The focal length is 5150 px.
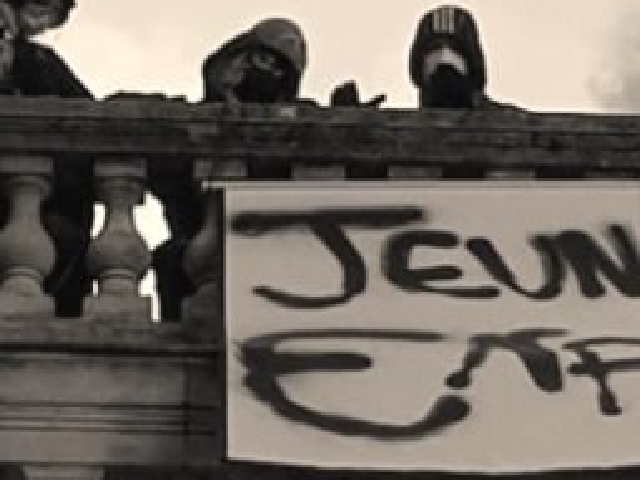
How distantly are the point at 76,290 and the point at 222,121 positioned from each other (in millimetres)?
656

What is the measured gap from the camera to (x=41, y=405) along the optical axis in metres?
14.5

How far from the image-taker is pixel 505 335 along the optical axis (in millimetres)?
14854

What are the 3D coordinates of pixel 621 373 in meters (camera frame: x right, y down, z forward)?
(0.86, 0.38, 14.68)

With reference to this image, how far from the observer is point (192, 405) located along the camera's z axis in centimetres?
1456

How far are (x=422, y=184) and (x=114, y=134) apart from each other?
0.92 meters

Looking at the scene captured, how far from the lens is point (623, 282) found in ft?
49.4

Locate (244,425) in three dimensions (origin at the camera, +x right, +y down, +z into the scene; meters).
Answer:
(-0.21, 0.52, 14.36)

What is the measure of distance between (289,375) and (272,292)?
405 millimetres

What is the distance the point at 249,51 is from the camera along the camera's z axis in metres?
16.7

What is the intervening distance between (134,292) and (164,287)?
33cm

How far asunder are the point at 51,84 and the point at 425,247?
183 centimetres

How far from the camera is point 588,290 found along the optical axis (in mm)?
15053

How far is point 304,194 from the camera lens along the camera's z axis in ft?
49.6

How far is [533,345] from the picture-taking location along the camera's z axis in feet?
48.7

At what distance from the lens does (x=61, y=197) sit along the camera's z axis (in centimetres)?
1530

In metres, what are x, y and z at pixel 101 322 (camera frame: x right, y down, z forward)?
(-0.62, 0.24, 14.77)

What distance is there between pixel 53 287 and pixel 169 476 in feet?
2.99
